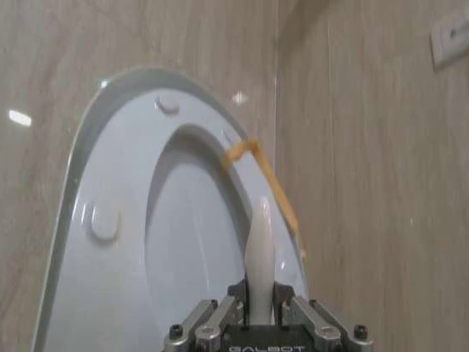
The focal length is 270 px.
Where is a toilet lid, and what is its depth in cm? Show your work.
Location: (153, 224)
Opposite edges: (56, 230), (302, 278)
Size in the image = sqrt((302 - 56)^2 + (278 - 230)^2) = 251 px
True size ≈ 36.4 cm
Depth = focal length * true size / size in the image = 270 * 36.4 / 251 = 39.2 cm
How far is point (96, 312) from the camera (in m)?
0.270
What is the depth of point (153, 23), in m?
0.798
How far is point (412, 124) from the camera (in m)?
0.692
